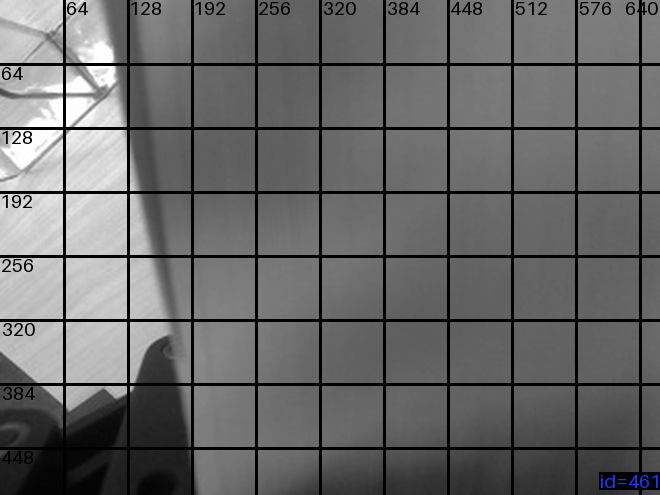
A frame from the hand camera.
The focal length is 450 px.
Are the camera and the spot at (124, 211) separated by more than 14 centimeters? Yes
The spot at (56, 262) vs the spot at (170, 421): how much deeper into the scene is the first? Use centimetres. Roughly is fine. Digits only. 24
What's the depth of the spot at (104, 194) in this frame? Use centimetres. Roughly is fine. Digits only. 30
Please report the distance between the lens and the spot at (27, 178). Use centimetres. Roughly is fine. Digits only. 29
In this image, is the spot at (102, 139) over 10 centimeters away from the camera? Yes
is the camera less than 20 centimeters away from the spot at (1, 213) No
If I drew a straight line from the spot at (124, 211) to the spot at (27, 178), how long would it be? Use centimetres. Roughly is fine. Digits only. 7
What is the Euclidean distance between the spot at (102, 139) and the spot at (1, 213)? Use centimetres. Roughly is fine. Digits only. 9
